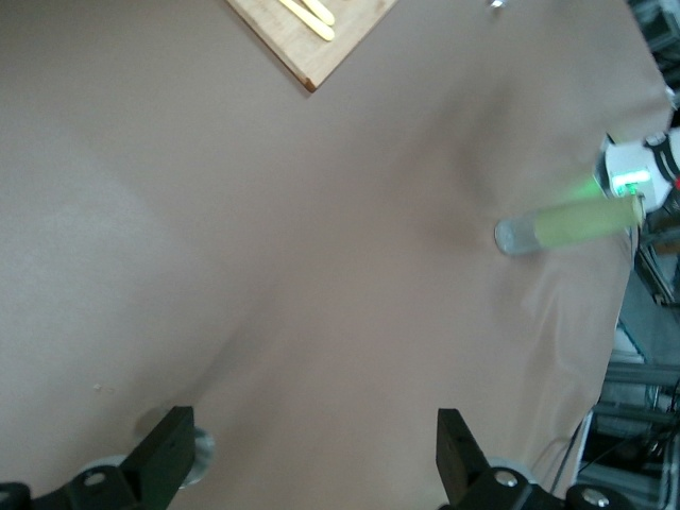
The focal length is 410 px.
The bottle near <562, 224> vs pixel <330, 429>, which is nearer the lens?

pixel <330, 429>

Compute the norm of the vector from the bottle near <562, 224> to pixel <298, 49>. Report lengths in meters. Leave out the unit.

0.493

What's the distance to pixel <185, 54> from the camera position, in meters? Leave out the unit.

0.493

